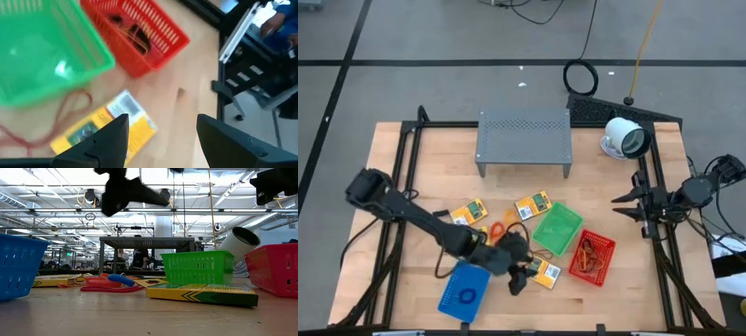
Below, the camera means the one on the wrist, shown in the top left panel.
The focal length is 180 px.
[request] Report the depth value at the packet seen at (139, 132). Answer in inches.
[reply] 8.8 inches.
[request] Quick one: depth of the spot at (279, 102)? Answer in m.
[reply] 1.076 meters.
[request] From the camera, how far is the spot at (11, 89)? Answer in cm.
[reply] 18.8 centimeters.
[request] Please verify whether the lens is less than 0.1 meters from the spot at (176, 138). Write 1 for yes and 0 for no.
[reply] 0
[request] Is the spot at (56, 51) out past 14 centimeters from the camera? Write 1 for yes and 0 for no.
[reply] 1
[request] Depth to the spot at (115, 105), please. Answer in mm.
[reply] 226 millimeters.
